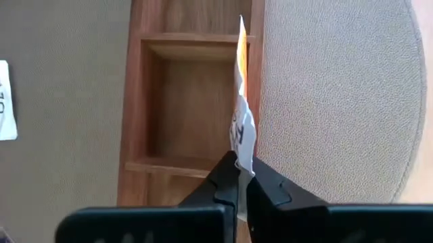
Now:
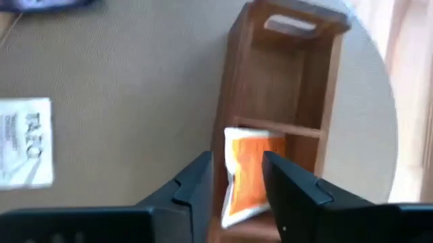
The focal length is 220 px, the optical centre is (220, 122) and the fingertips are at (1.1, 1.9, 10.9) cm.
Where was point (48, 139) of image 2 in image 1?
[9, 96]
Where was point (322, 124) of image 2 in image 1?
[251, 26]
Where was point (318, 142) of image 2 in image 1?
[248, 49]
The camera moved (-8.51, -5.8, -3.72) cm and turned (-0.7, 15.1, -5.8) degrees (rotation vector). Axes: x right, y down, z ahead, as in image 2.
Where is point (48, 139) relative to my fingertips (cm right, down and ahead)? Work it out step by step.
Same point in image 1: (9, 96)
Lens distortion: small
Corrected for the turn = (9, 96) rotated by (0.7, -15.1, 5.8) degrees = (-139, 49)
Parallax in x = -139 − 48 = -187 px
Pixels from centre = -139 − 220 = -359 px
Depth = (focal length × move right − pixels from centre × move ahead) / parallax = (220 × (-8.51) − (-359) × (-3.72)) / (-187) = (-1872.2 − 1335.48) / (-187) = -3207.68 / (-187) = 17.2 cm
Right of the camera ≈ -13.7 cm
Down from the camera ≈ 1.3 cm
Offset = (right, down, depth) − fingertips = (-13.7, 1.3, 17.2) − (1.1, 1.9, 10.9) = (-14.8, -0.6, 6.3) cm
Between the fingers? no
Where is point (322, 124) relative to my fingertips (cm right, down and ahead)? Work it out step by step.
Same point in image 1: (251, 26)
Lens distortion: small
Corrected for the turn = (251, 26) rotated by (0.7, -15.1, 5.8) degrees = (202, 24)
Parallax in x = 202 − 322 = -120 px
Pixels from centre = 202 − 220 = -18 px
Depth = (focal length × move right − pixels from centre × move ahead) / parallax = (220 × (-8.51) − (-18) × (-3.72)) / (-120) = (-1872.2 − 66.96) / (-120) = -1939.16 / (-120) = 16.2 cm
Right of the camera = (x − centre x) × depth / focal length = (322 − 220) × 16.2 / 220 = 7.5 cm
Down from the camera = (y − centre y) × depth / focal length = (124 − 122) × 16.2 / 220 = 0.1 cm
Offset = (right, down, depth) − fingertips = (7.5, 0.1, 16.2) − (1.1, 1.9, 10.9) = (6.4, -1.8, 5.3) cm
Between the fingers? no
